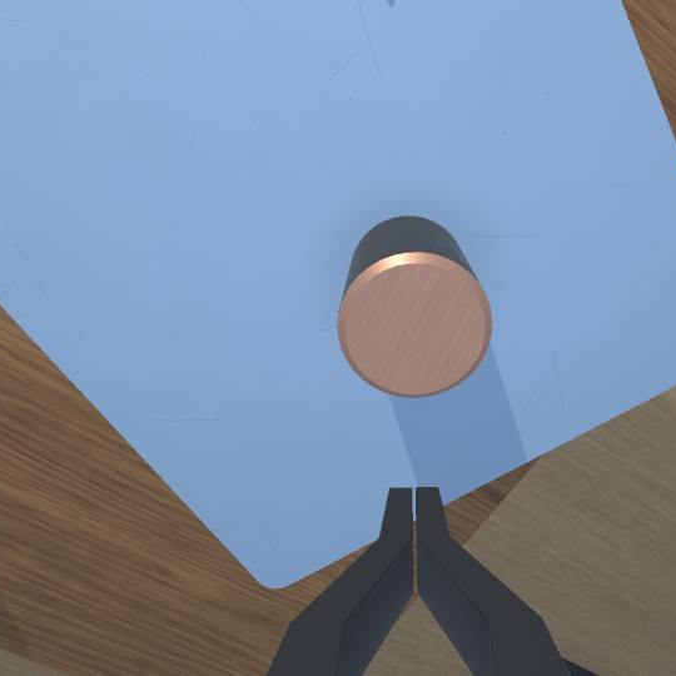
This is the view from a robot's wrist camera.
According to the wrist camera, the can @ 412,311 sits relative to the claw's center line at 2.0 centimetres up.
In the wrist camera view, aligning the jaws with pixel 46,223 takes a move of 22.2 centimetres left and 4.3 centimetres up.
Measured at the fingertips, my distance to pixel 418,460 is 26.4 centimetres.
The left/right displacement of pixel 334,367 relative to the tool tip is 5.3 centimetres left.
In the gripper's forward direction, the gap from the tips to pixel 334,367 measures 22.6 centimetres.
